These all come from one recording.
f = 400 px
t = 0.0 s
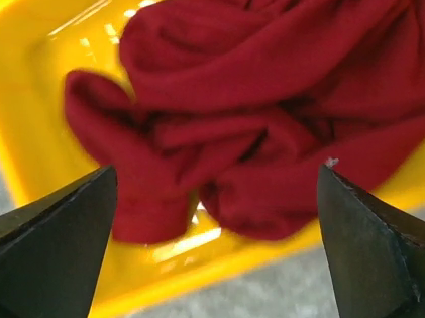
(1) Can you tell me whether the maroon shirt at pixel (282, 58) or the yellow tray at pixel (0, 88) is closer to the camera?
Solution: maroon shirt
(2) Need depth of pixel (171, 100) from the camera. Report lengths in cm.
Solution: 23.1
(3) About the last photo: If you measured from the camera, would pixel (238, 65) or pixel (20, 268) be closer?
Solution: pixel (20, 268)
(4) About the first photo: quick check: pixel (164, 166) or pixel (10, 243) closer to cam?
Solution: pixel (10, 243)
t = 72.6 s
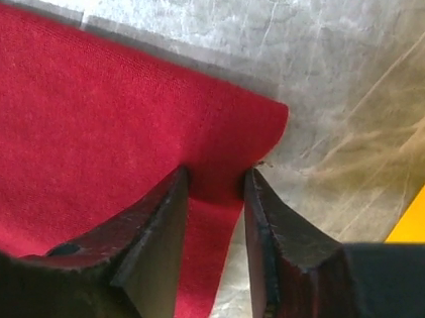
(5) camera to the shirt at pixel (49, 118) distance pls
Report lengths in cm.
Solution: 14.3
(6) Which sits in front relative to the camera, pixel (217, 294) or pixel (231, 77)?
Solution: pixel (231, 77)
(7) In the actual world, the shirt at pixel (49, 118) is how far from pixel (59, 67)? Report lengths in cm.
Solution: 2.1
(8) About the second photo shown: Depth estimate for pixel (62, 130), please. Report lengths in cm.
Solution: 14.6
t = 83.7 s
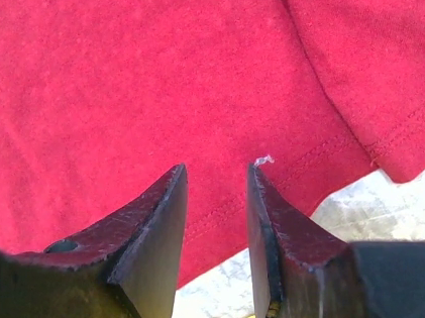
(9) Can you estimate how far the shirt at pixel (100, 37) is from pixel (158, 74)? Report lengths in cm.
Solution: 3.3
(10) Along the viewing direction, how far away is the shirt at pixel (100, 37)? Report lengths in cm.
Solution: 18.8
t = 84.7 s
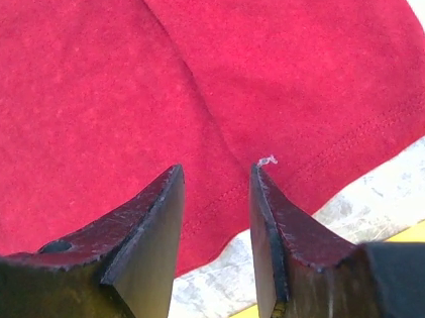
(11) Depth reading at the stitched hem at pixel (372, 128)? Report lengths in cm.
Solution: 22.1
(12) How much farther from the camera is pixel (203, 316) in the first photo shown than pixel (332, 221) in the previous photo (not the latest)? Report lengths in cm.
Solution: 12.3
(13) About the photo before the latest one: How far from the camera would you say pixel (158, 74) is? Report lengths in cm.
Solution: 19.3
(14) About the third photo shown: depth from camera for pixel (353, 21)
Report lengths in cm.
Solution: 17.0
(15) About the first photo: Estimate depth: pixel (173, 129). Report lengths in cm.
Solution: 24.6
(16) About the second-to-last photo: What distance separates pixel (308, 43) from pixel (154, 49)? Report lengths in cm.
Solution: 7.3
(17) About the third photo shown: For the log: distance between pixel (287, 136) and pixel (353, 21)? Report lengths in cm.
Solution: 6.3
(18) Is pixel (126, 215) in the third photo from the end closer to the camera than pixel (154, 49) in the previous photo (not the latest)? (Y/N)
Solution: Y
